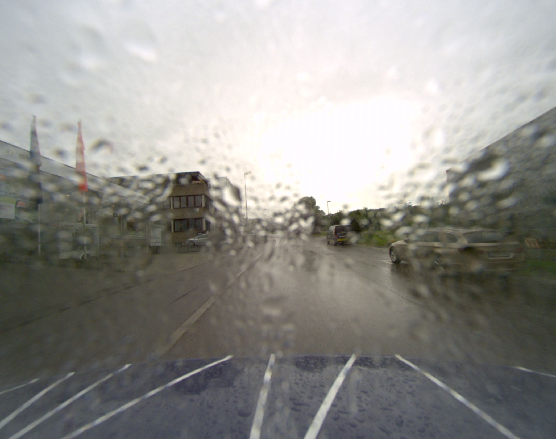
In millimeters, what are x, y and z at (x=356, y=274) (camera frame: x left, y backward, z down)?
(-2763, -8565, 1977)

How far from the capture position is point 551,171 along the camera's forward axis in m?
17.7

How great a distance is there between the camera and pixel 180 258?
16.4 metres

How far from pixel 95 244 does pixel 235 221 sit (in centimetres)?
2931

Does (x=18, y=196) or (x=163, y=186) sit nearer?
(x=18, y=196)

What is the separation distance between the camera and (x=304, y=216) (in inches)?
2405

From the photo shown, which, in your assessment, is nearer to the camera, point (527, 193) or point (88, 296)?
point (88, 296)

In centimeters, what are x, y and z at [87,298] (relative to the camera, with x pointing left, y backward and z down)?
(522, -641, 216)

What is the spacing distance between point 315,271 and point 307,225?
166ft

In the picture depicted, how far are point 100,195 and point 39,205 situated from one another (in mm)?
7327

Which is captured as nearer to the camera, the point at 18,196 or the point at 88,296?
the point at 88,296

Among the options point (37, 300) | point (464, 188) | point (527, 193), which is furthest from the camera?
point (464, 188)

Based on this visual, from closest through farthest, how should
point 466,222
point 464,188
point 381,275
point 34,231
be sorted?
1. point 381,275
2. point 34,231
3. point 464,188
4. point 466,222

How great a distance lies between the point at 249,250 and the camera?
2082cm

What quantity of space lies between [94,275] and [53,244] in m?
5.15

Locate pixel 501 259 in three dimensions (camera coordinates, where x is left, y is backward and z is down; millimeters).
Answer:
(-5762, -6333, 1045)

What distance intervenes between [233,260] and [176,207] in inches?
926

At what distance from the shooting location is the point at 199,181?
33.5 meters

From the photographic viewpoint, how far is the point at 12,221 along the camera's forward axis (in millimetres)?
11722

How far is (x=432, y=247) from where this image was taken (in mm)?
7845

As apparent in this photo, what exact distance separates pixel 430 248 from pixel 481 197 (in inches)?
931

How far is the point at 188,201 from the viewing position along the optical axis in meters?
33.3

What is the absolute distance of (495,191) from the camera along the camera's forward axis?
23265 mm
